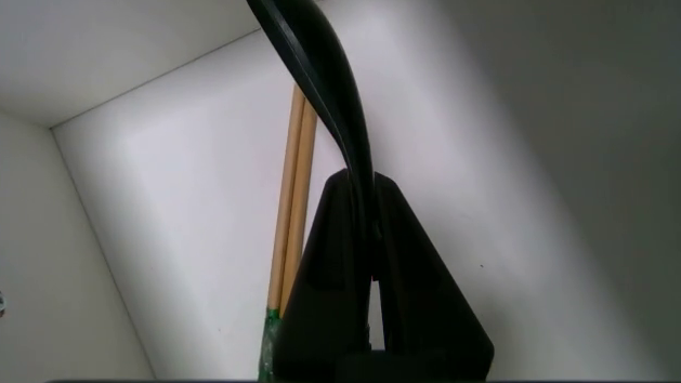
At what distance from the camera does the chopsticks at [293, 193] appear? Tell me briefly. Roughly 7.0 in.
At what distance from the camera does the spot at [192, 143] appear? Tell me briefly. Roughly 7.1 in.
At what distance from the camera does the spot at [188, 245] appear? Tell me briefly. Roughly 7.0 in.
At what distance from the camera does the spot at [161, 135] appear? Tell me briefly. Roughly 7.1 in.
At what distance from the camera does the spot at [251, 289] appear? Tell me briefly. Roughly 6.8 in.
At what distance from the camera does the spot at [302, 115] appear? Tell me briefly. Roughly 7.1 in.
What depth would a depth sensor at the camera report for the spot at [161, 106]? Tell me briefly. The spot at [161, 106] sits about 7.2 in away.
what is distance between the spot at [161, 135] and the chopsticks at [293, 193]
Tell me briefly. Roughly 3.0 in.
